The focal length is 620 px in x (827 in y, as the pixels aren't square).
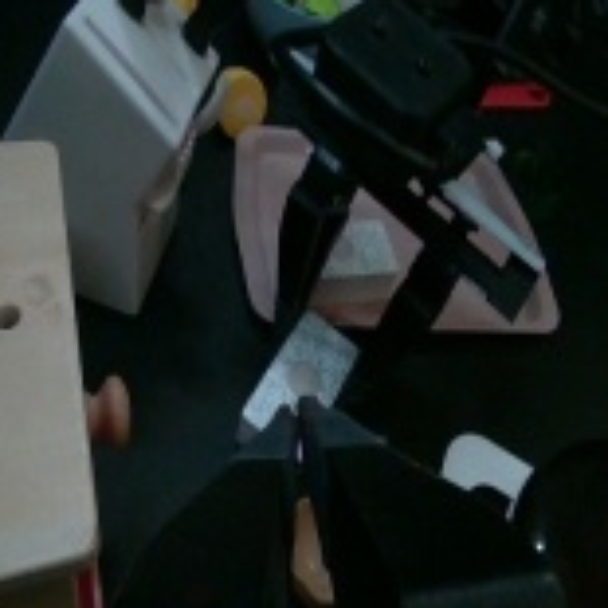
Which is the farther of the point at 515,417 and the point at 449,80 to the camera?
the point at 515,417

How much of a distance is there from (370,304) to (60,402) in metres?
0.233

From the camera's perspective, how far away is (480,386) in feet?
1.339

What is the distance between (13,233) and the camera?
26.0cm

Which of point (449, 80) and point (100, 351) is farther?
point (100, 351)

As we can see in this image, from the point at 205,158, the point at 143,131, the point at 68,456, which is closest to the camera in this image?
the point at 68,456

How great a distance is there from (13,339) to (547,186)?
44.9 centimetres

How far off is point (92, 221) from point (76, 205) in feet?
0.034

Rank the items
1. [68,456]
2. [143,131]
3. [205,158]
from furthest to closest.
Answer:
1. [205,158]
2. [143,131]
3. [68,456]

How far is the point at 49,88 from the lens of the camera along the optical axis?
1.023 feet

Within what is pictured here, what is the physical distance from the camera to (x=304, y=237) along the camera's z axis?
0.951 feet

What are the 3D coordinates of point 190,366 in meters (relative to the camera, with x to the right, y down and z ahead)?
(-0.069, 0.029, 0.369)

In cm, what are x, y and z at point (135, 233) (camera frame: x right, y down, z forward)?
(-9.4, -2.9, 34.0)

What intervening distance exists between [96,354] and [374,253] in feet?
0.609

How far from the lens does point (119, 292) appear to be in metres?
0.366

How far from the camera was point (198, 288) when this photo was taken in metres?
0.403

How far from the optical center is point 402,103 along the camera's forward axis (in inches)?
9.56

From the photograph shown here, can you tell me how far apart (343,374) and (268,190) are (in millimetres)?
176

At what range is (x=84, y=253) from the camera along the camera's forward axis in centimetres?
35.5

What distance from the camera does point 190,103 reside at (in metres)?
0.323

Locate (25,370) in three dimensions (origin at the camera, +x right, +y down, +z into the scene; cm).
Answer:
(-10.5, 1.9, 22.8)

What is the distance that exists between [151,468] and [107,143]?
131mm
